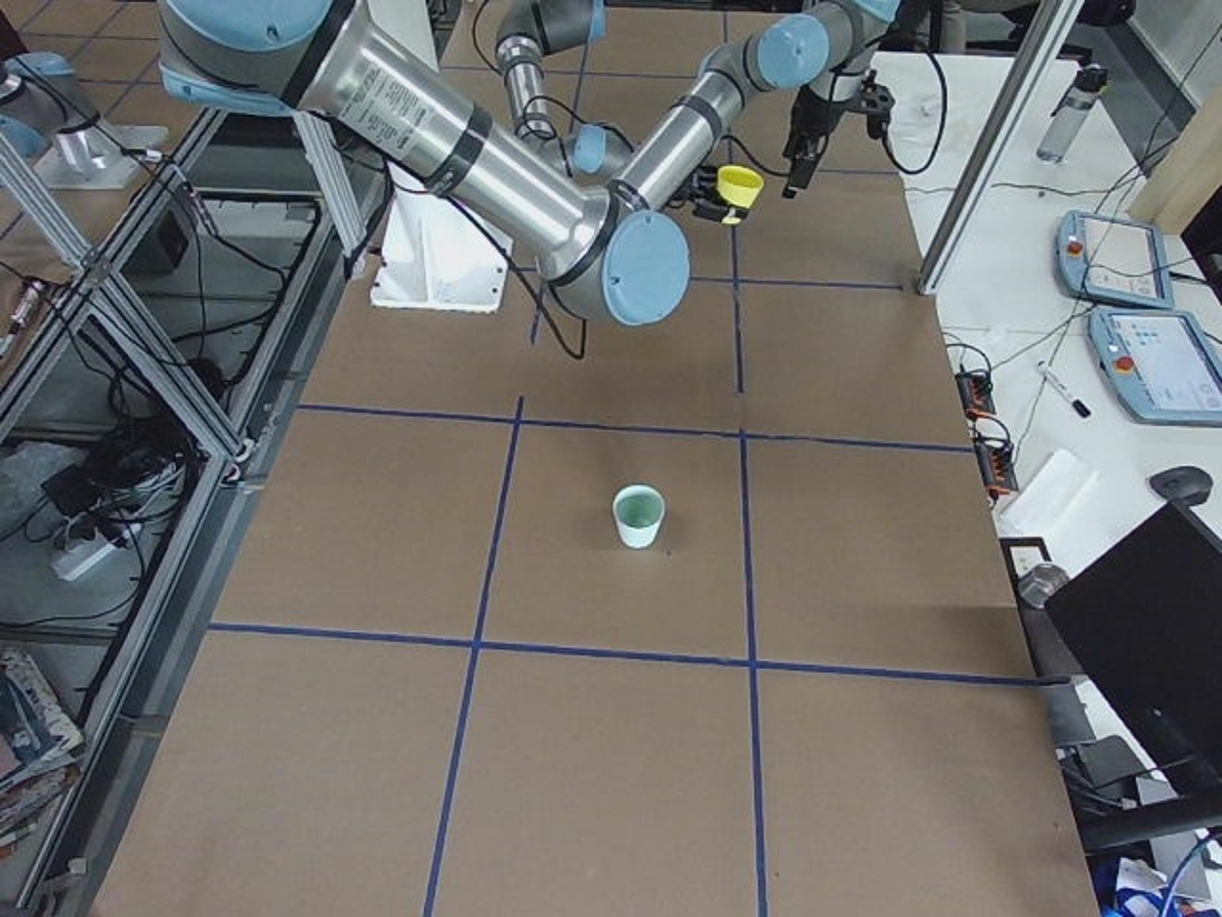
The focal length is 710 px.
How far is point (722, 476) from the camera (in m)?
1.19
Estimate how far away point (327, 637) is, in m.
1.03
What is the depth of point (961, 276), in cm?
163.0
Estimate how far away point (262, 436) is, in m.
2.25
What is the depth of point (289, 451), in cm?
122.2
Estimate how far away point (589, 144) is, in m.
1.21
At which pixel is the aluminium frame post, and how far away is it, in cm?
(1047, 31), 101.6 cm
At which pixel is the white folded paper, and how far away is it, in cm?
(1054, 495), 127.1 cm
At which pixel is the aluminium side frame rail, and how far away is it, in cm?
(125, 749), 172.8 cm
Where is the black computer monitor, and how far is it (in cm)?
(1148, 610), 82.0 cm
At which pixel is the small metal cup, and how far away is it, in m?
(1037, 587), 1.083 m
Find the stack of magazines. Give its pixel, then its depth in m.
(41, 747), 1.514 m
